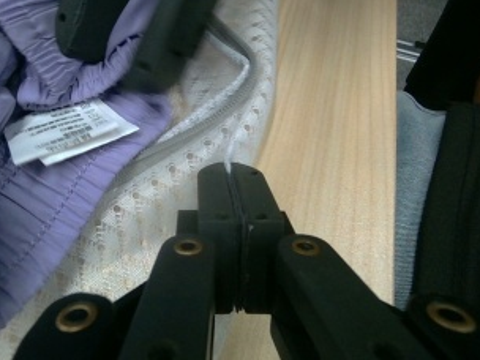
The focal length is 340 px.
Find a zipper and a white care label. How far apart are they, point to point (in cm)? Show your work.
Zipper: at (209, 120), depth ≈ 10.7 cm
White care label: at (68, 130), depth ≈ 9.9 cm
Gap across the image ≈ 4.1 cm
Depth gap = 10.7 − 9.9 = 0.8 cm
Straight-line distance = √(gap across the image² + depth gap²) = √(4.1² + 0.8²) = 4.2 cm
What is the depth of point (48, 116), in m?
0.104
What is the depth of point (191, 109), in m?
0.116
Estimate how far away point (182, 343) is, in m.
0.046
